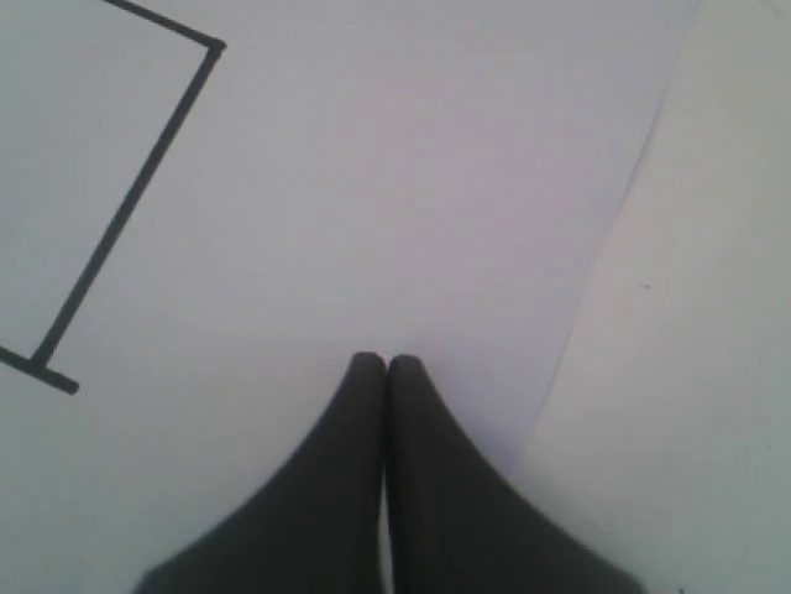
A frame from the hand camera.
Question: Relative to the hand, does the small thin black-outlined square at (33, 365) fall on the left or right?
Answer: left

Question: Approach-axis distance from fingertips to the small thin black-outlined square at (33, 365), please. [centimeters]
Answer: 1.4

